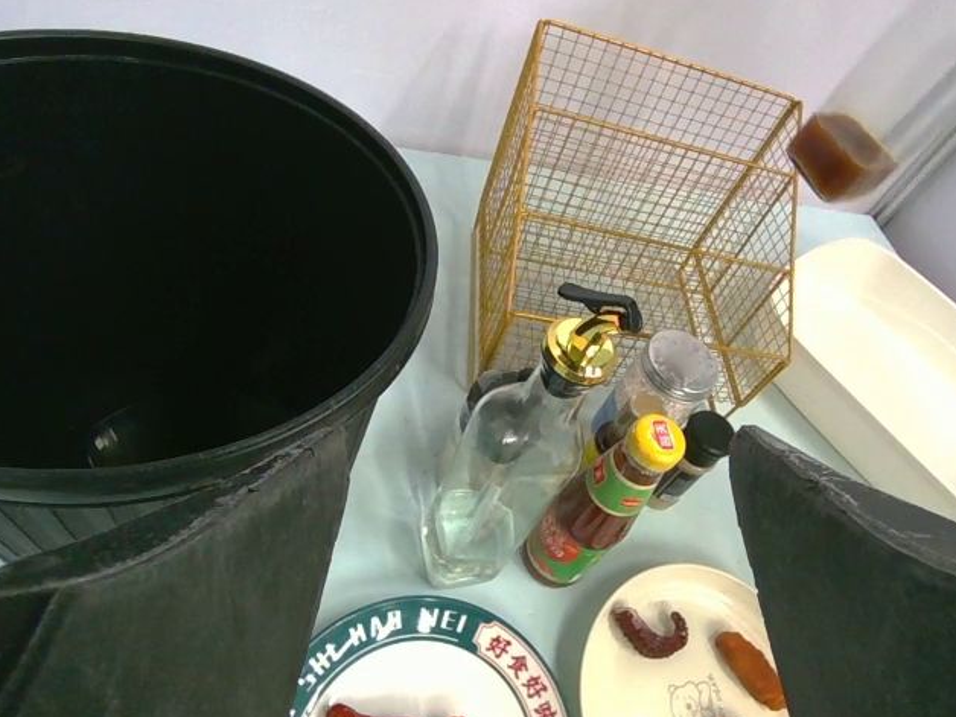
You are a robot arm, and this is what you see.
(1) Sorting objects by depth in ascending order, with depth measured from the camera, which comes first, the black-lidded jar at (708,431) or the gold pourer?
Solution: the gold pourer
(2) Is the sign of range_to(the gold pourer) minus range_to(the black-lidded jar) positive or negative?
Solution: negative
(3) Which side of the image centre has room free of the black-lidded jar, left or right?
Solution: left
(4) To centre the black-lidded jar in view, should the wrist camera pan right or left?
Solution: right
